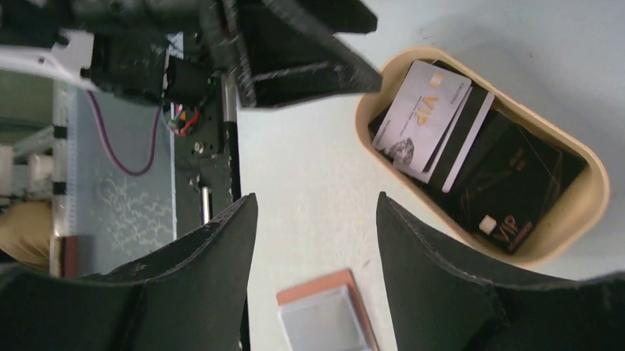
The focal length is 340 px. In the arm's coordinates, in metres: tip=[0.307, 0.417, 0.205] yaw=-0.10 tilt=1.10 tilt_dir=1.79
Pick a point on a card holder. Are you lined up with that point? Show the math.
Card holder: pixel (576, 213)
Where the gripper would land if lowered straight down: (425, 202)
Gap right in the picture ≈ 0.108 m
Gap up in the picture ≈ -0.008 m
Picture right, in the arm's axes = (cos(yaw), sin(yaw)) = (cos(-0.10), sin(-0.10)) = (0.995, -0.100)
Picture up, in the arm's axes = (-sin(yaw), cos(yaw)) = (0.100, 0.995)
Move = gap right × picture right + gap up × picture up = 0.108 × (0.995, -0.100) + (-0.008) × (0.100, 0.995) = (0.107, -0.019) m
Goal = tip + move = (0.307, 0.417) + (0.107, -0.019) = (0.414, 0.398) m
Distance to move = √(0.107² + (-0.019)²) = 0.109 m
Lined up (within 0.02 m)? 0.109 ≥ 0.02, so no
